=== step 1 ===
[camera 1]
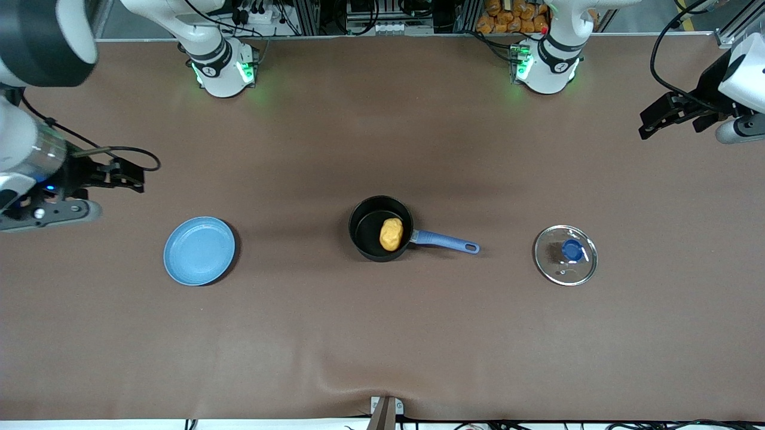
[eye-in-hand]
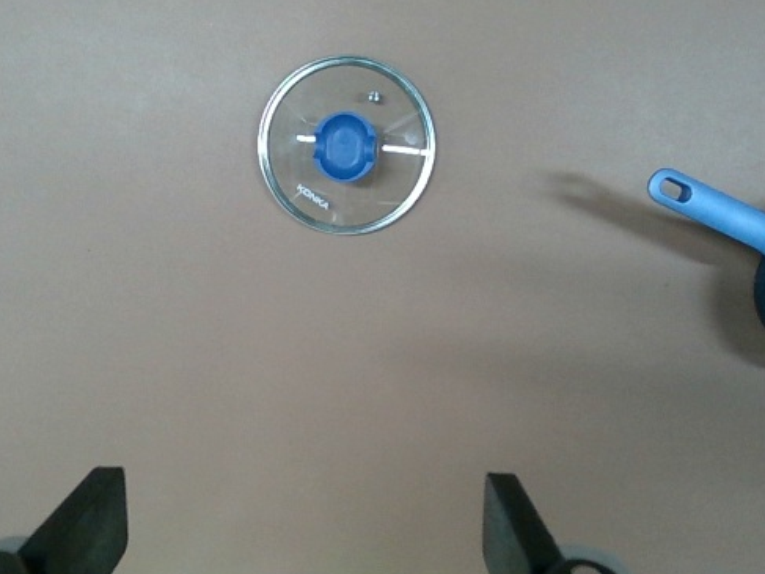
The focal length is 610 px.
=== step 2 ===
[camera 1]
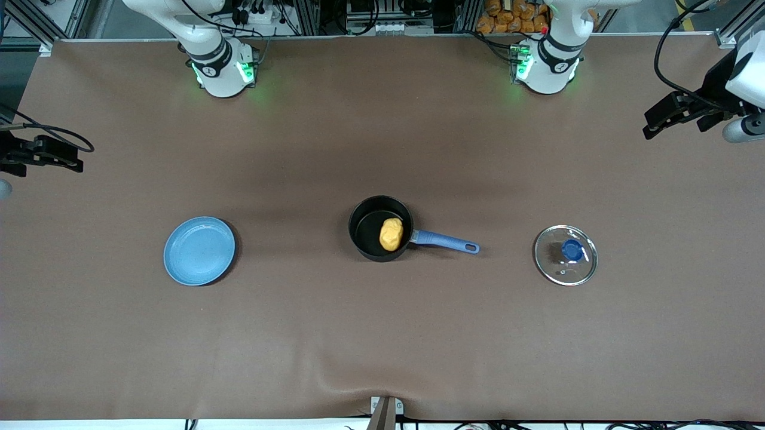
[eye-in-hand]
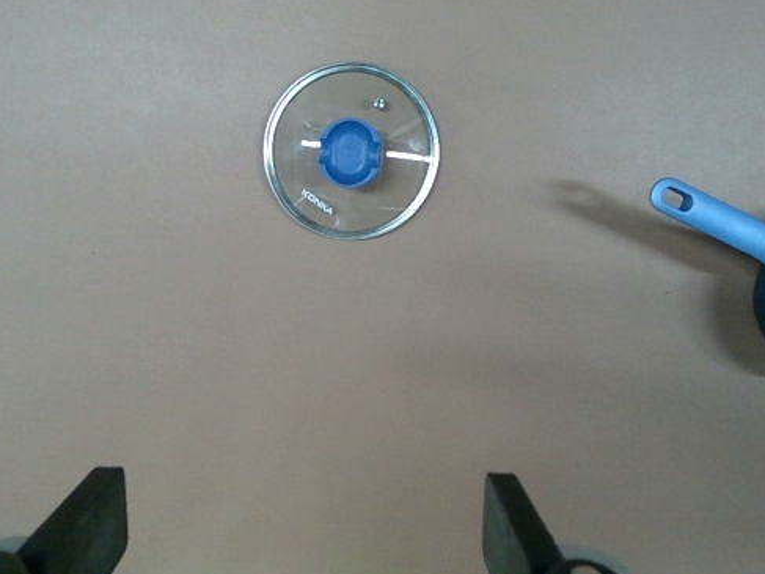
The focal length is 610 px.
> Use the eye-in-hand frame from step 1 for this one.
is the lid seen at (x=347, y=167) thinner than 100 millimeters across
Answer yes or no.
no
